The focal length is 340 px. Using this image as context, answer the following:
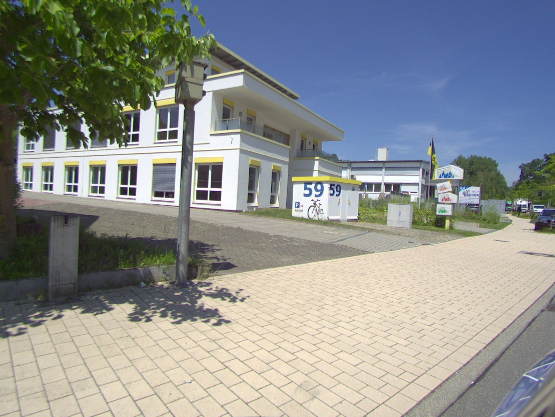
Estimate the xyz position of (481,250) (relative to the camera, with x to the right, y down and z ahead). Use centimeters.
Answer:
(617, 122, 1084)

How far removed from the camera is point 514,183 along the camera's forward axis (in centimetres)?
6938

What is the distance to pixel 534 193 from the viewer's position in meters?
46.5

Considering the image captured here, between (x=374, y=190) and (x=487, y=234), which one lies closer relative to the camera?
(x=487, y=234)

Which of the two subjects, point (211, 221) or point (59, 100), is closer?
point (59, 100)

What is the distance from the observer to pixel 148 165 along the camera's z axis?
874 inches

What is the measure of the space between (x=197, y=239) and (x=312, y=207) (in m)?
8.53

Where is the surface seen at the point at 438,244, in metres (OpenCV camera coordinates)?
(5.25, 1.14, 11.60)

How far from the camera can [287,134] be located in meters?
29.1

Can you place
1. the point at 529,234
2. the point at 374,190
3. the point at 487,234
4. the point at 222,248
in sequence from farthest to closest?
the point at 374,190, the point at 529,234, the point at 487,234, the point at 222,248

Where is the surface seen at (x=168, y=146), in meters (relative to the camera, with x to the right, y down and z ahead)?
(-6.90, -3.78, 21.28)

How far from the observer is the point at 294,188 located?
17.8m

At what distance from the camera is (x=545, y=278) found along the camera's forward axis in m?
7.33

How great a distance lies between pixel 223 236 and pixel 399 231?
7.98 m

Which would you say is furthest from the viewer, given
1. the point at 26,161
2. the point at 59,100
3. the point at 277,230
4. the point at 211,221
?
the point at 26,161

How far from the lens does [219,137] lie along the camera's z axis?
63.0 ft

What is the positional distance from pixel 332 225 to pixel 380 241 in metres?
3.99

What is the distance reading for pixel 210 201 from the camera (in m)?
19.7

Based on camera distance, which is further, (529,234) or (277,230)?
(529,234)

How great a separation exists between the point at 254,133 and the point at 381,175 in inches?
1403

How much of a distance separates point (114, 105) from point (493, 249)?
37.8ft

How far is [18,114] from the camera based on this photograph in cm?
464

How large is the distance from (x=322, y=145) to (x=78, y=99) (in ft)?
101
